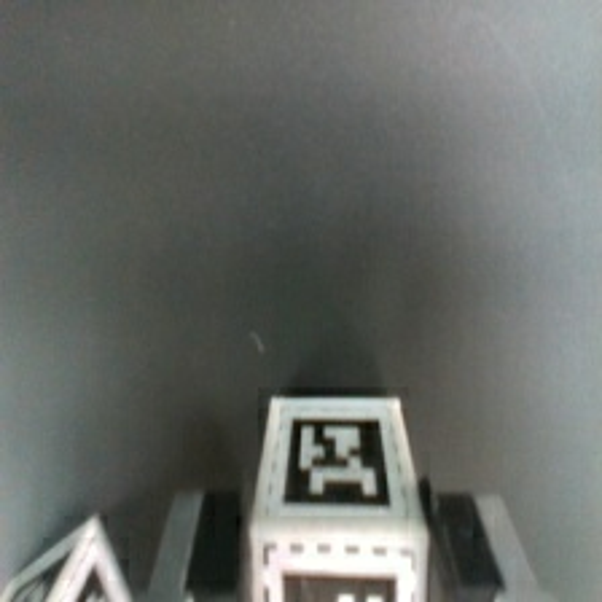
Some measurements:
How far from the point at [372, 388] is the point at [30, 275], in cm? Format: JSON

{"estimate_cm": 8.6}

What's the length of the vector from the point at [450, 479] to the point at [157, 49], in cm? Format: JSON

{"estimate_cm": 9.1}

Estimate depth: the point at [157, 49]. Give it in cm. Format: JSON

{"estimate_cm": 9.4}

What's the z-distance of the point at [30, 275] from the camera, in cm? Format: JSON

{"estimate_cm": 10.5}

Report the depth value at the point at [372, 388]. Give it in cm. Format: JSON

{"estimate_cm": 10.5}

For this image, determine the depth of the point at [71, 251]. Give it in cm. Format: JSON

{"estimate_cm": 10.4}

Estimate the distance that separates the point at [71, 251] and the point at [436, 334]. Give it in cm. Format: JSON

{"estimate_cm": 8.9}

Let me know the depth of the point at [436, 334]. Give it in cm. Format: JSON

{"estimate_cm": 10.2}

